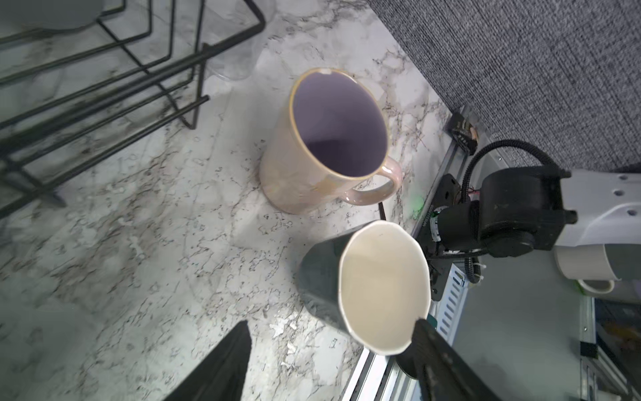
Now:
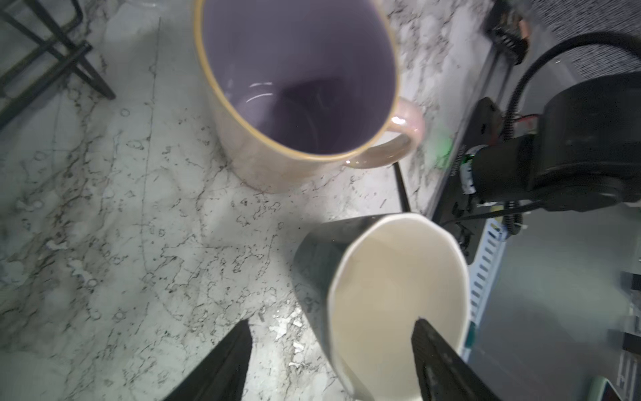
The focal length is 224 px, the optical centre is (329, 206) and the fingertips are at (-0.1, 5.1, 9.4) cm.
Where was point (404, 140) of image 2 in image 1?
[389, 185]
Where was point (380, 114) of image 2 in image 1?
[375, 162]
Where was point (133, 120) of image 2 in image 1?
[200, 145]
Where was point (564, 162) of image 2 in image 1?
[495, 220]
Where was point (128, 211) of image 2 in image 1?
[181, 207]
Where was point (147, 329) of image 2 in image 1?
[172, 305]
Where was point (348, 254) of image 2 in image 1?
[346, 250]
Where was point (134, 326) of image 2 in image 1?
[163, 300]
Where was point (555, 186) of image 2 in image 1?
[493, 238]
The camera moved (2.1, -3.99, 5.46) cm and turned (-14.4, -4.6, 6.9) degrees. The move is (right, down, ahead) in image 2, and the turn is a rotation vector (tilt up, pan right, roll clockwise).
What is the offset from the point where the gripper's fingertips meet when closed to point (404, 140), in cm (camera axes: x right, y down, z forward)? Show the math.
Same point in image 1: (389, 185)
Lens distortion: small
With the camera's turn undone = (389, 185) rotated by (14.4, 4.6, -6.9) degrees = (406, 115)
Shift in y = 115 − 140 = -25 px
Pixels from centre = 115 − 206 = -91 px
Depth = (focal length × move down − pixels from centre × move ahead) / shift = (224 × (-3.99) − (-91) × 5.46) / (-25) = (-893.76 − (-496.86)) / (-25) = -396.9 / (-25) = 15.9 cm
Right of the camera ≈ 5.3 cm
Down from the camera ≈ -4.4 cm
From the fingertips = (right, down, depth) − fingertips = (5.3, -4.4, 15.9) − (-0.1, 5.1, 9.4) = (5.4, -9.5, 6.5) cm
Is that point where the fingertips would close? no
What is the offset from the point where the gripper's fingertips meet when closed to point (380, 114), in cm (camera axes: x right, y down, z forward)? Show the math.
Same point in image 1: (375, 162)
Lens distortion: small
With the camera's turn undone = (375, 162) rotated by (14.4, 4.6, -6.9) degrees = (389, 90)
Shift in y = 90 − 114 = -24 px
Pixels from centre = 90 − 206 = -116 px
Depth = (focal length × move down − pixels from centre × move ahead) / shift = (224 × (-3.99) − (-116) × 5.46) / (-24) = (-893.76 − (-633.36)) / (-24) = -260.4 / (-24) = 10.8 cm
Right of the camera ≈ 2.5 cm
Down from the camera ≈ -4.2 cm
From the fingertips = (right, down, depth) − fingertips = (2.5, -4.2, 10.8) − (-0.1, 5.1, 9.4) = (2.6, -9.3, 1.4) cm
Is that point where the fingertips would close? no
